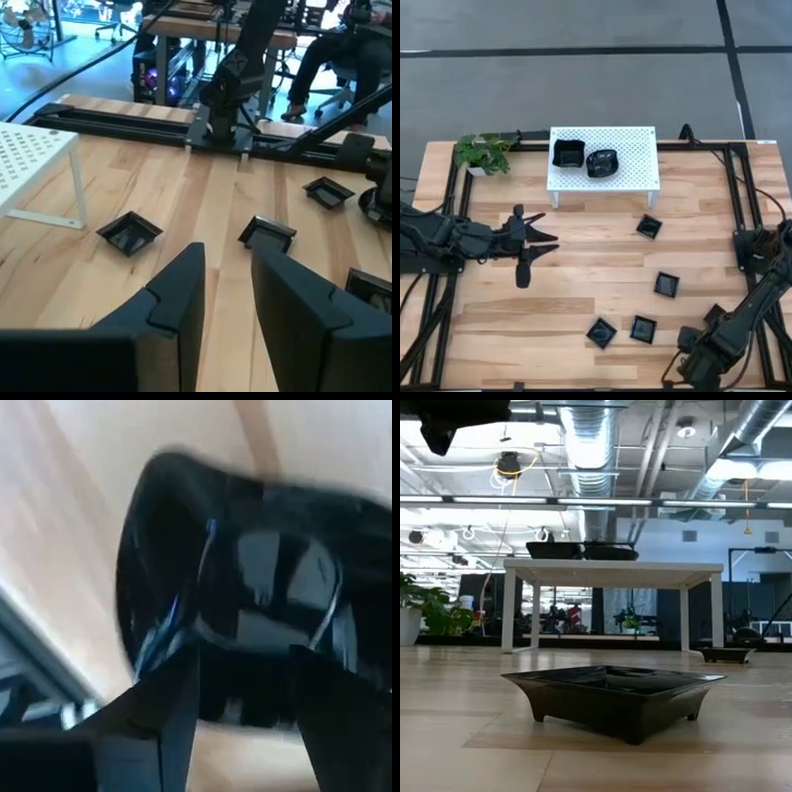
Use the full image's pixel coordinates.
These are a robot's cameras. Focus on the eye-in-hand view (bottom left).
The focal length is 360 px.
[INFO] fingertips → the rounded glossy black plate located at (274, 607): 2cm.
